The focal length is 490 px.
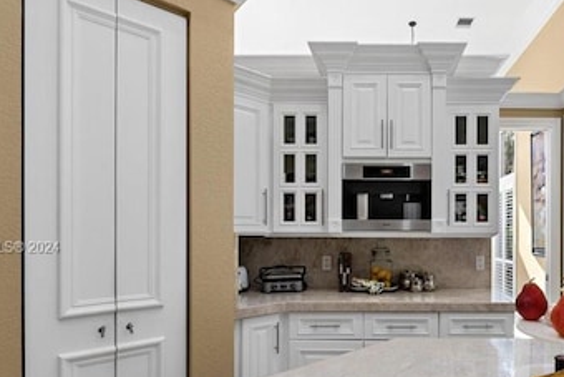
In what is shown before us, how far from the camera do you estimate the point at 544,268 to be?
168 inches

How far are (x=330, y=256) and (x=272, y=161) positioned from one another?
0.90 metres

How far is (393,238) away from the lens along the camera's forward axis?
12.5ft

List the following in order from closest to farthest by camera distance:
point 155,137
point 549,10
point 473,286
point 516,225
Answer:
point 155,137, point 473,286, point 549,10, point 516,225

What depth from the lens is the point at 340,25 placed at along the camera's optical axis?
5.45 m

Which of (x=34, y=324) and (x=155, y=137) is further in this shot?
(x=155, y=137)

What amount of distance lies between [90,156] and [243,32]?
13.0ft

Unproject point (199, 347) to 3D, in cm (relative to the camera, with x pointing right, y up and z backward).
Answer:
(-39, -80, -248)

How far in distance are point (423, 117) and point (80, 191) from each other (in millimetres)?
2263

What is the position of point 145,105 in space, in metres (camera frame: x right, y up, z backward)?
(-0.58, 0.35, -2.41)

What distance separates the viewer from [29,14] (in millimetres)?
2161

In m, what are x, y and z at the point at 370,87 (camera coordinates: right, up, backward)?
(0.65, 0.71, -3.53)

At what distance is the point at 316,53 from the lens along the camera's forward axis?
3519 mm

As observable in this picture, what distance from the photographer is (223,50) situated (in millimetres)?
2707

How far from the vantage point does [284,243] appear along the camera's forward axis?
4.00 m

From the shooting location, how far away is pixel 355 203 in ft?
11.7

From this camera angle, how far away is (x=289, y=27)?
18.3ft

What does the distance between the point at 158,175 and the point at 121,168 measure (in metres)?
0.16

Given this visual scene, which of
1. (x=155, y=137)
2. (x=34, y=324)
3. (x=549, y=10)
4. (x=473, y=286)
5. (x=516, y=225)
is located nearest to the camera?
(x=34, y=324)

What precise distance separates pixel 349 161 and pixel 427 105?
684mm

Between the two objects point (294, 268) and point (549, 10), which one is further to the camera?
point (549, 10)

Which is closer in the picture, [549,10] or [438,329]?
[438,329]

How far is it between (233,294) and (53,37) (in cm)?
136
